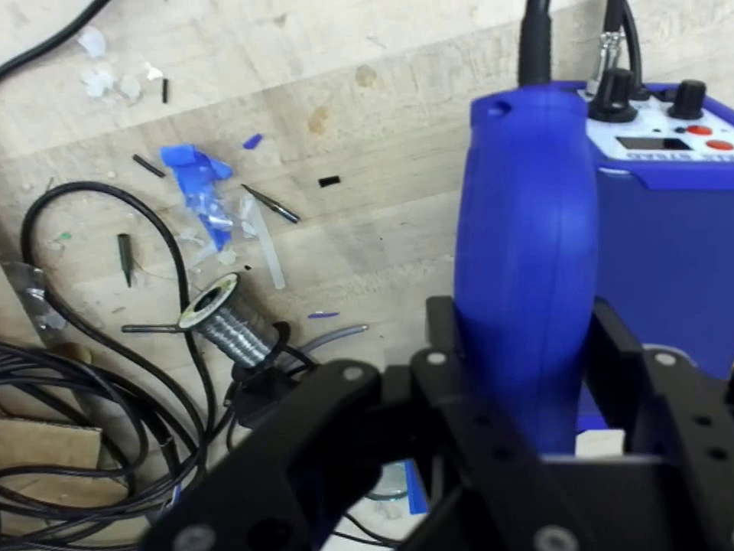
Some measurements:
If I'm looking through this camera, how far away is the gun at pixel [524, 206]?
=> The depth is 141 millimeters.
how far the spool at pixel [238, 333] from the gun at pixel [524, 206]
=> Estimated: 285 millimeters.
Work out how far the spool at pixel [238, 333] is from the camera's viewpoint.
=> Close to 390 millimeters.
